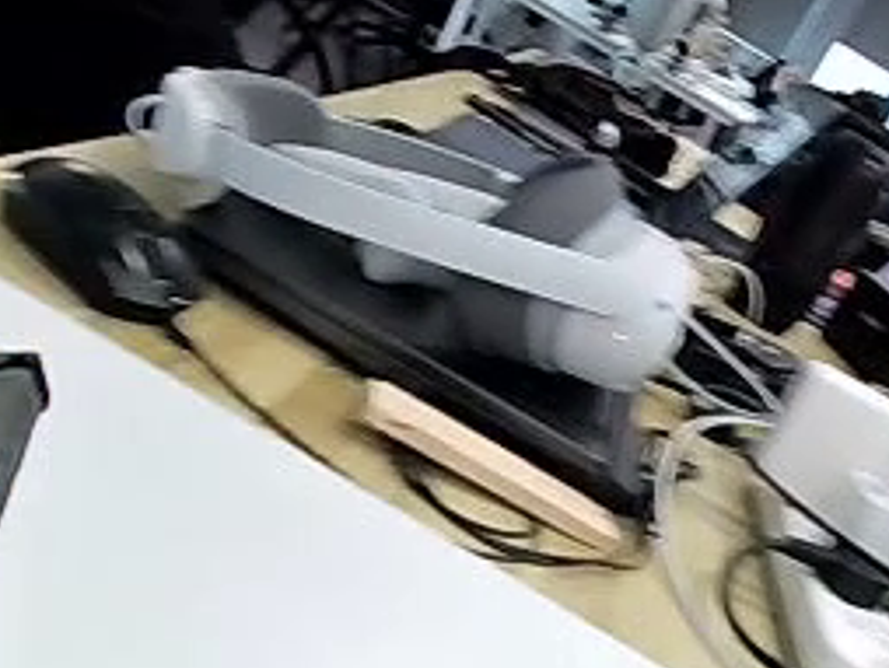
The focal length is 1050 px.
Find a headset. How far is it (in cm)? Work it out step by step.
Pixel: (561, 278)
Opposite edges: (139, 135), (689, 299)
Span in pixels = sqrt((689 - 139)^2 + (299 - 135)^2) = 574 px
True span: about 30.0 cm
Depth = focal length * true span / span in pixels = 1050 * 30.0 / 574 = 54.9 cm
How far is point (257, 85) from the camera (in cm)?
62.3
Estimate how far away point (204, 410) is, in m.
0.431
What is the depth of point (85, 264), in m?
0.456
